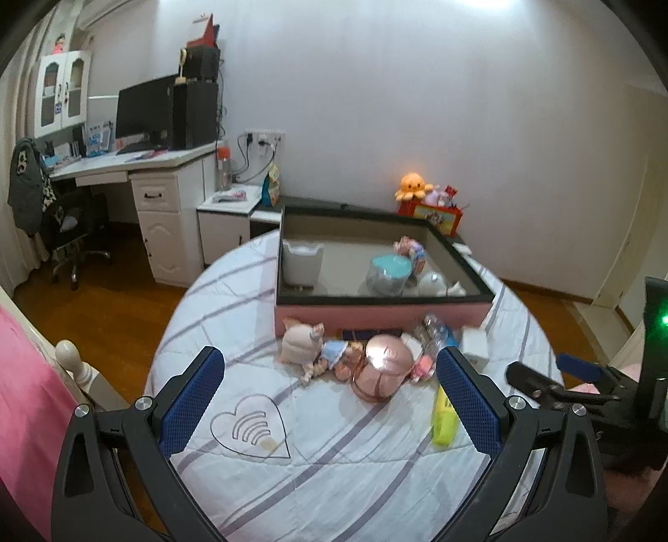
<question>Tell me the distance between the camera and the spot at pixel x=379, y=439. Tell me briefly.</question>
<answer>0.19 metres from the camera.</answer>
<question>Which is closest to the camera between the spot at pixel x=124, y=230 and the spot at pixel x=266, y=324? Answer in a sentence.</question>
<answer>The spot at pixel x=266, y=324 is closer to the camera.</answer>
<question>Looking at this photo, what's the depth of the spot at pixel x=396, y=158? Answer in a sentence.</question>
<answer>The spot at pixel x=396, y=158 sits about 1.34 metres away.</answer>
<question>Which is the closer of the two, the spot at pixel x=130, y=224 or the spot at pixel x=214, y=86? Tell me briefly.</question>
<answer>Going with the spot at pixel x=214, y=86.</answer>
<question>I want to know how far the spot at pixel x=247, y=187 is from the camera. Answer in a sentence.</question>
<answer>It's roughly 1.43 metres from the lens.</answer>
